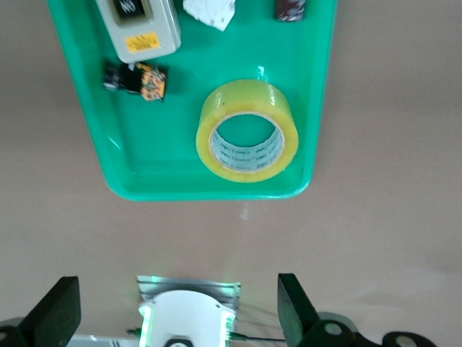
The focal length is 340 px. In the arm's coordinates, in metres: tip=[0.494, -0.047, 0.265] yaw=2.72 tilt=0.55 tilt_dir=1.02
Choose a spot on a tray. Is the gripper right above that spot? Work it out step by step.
Tray: pixel (144, 141)
Going straight down, the gripper lands at: (209, 72)
Gap right in the image ≈ -0.085 m
Gap up in the image ≈ -0.095 m
Image right, in the arm's axes = (cos(yaw), sin(yaw)) = (cos(2.72), sin(2.72)) = (-0.912, 0.409)
Image up, in the arm's axes = (-sin(yaw), cos(yaw)) = (-0.409, -0.912)
Move = gap right × image right + gap up × image up = -0.085 × (-0.912, 0.409) + (-0.095) × (-0.409, -0.912) = (0.116, 0.052) m
New position = tip + move = (0.494, -0.047) + (0.116, 0.052) = (0.610, 0.005) m
Length of the move = √(0.116² + 0.052²) = 0.127 m
Lined up (within 0.02 m)? 0.127 ≥ 0.02, so no
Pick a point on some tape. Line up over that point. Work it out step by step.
Tape: pixel (240, 163)
Going straight down, the gripper lands at: (209, 72)
Gap right in the image ≈ 0.039 m
Gap up in the image ≈ -0.101 m
Image right, in the arm's axes = (cos(yaw), sin(yaw)) = (cos(2.72), sin(2.72)) = (-0.912, 0.409)
Image up, in the arm's axes = (-sin(yaw), cos(yaw)) = (-0.409, -0.912)
Move = gap right × image right + gap up × image up = 0.039 × (-0.912, 0.409) + (-0.101) × (-0.409, -0.912) = (0.006, 0.108) m
New position = tip + move = (0.494, -0.047) + (0.006, 0.108) = (0.500, 0.061) m
Length of the move = √(0.006² + 0.108²) = 0.108 m
Lined up already (within 0.02 m)? 0.108 ≥ 0.02, so no
